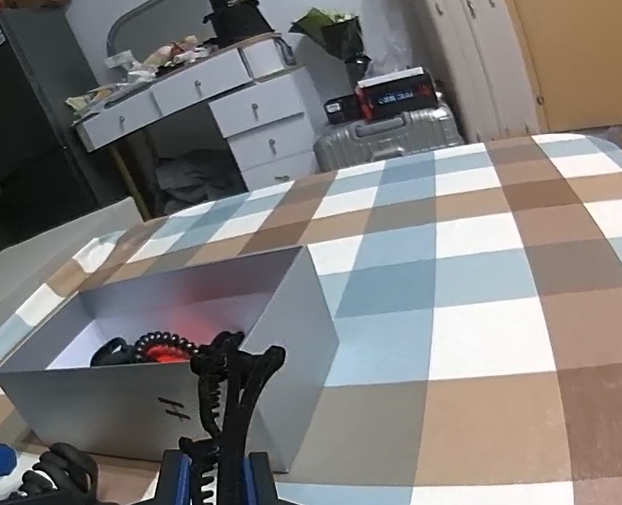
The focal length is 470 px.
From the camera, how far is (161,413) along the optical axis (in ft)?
0.630

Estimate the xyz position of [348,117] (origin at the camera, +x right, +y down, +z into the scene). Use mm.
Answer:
(140, -462, 1568)

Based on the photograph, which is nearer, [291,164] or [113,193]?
[291,164]

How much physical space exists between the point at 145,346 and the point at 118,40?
2.238 metres

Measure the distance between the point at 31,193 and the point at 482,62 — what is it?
204.3 centimetres

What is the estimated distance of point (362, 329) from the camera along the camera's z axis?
0.899 feet

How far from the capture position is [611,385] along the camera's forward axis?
17.4cm

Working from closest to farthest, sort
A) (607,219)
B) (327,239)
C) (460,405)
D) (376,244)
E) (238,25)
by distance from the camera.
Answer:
(460,405) < (607,219) < (376,244) < (327,239) < (238,25)

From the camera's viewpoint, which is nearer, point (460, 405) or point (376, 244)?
point (460, 405)

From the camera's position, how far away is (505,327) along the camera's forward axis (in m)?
0.235

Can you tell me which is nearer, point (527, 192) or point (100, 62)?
point (527, 192)

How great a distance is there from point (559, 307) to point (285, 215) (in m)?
0.331

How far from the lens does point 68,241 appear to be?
0.623 m

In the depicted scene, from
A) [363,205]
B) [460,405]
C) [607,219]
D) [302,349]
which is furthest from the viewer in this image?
[363,205]

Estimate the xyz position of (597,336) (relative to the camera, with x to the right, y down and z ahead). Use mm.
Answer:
(148, 33, 205)

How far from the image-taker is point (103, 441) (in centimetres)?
22.2

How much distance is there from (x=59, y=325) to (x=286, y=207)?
0.310m

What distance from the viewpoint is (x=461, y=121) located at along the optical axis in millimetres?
1578

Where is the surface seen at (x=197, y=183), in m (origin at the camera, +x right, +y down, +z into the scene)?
(-0.494, -0.316, 2.060)

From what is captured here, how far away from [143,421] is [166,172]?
2.008 m

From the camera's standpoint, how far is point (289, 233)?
0.461m

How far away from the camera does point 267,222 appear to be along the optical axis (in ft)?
1.698

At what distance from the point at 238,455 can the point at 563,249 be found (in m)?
0.265
